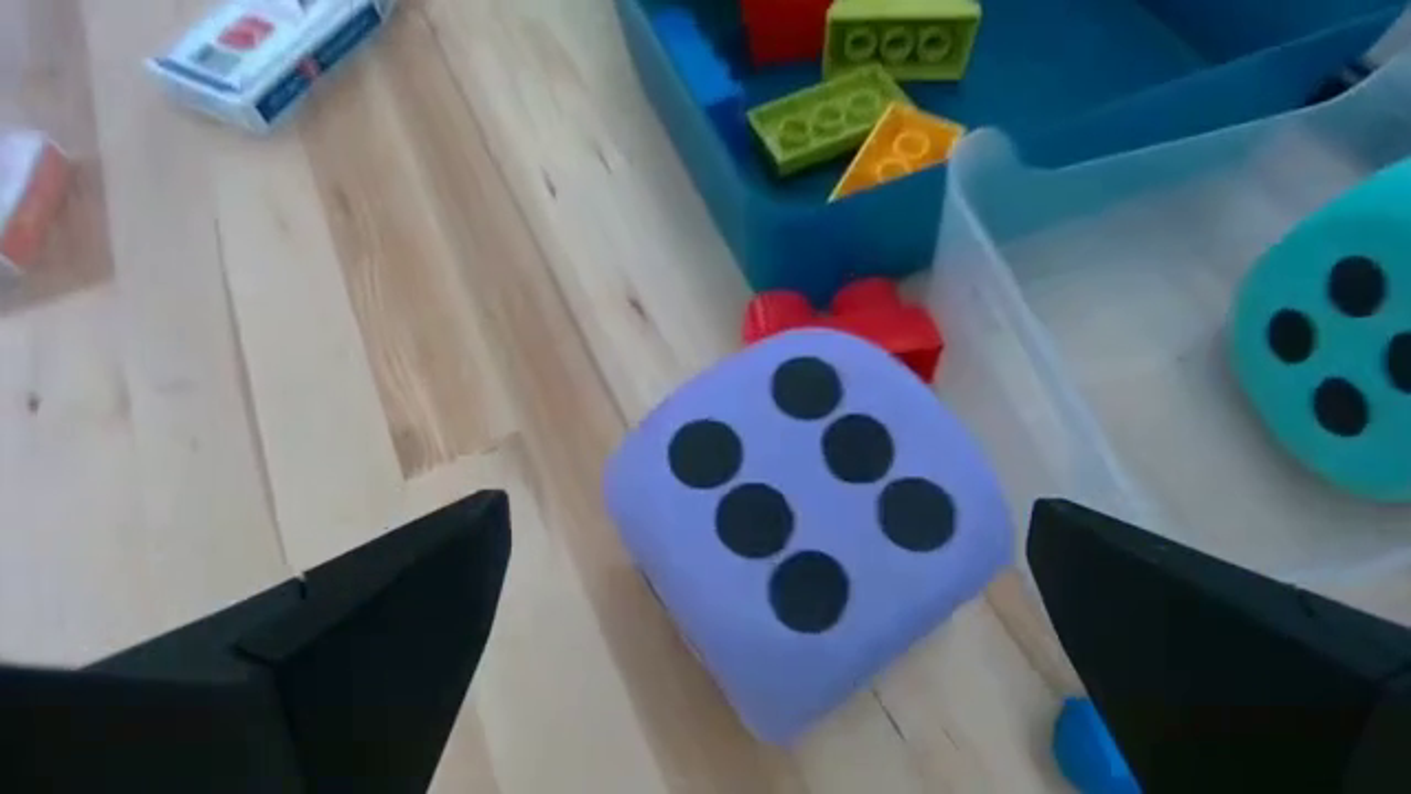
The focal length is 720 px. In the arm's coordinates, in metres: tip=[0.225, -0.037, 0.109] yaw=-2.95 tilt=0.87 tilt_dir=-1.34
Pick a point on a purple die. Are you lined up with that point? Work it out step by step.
Purple die: at (805, 499)
Spot straight below the gripper: (767, 594)
Gap right in the picture ≈ 0.009 m
Gap up in the picture ≈ 0.020 m
Picture right, in the arm's axes = (cos(yaw), sin(yaw)) = (cos(-2.95), sin(-2.95)) = (-0.982, -0.190)
Picture up, in the arm's axes = (-sin(yaw), cos(yaw)) = (0.190, -0.982)
Move = gap right × picture right + gap up × picture up = 0.009 × (-0.982, -0.190) + 0.020 × (0.190, -0.982) = (-0.005, -0.021) m
New position = tip + move = (0.225, -0.037) + (-0.005, -0.021) = (0.220, -0.058) m
Distance to move = √((-0.005)² + (-0.021)²) = 0.022 m
Lined up (within 0.02 m)? 0.022 ≥ 0.02, so no
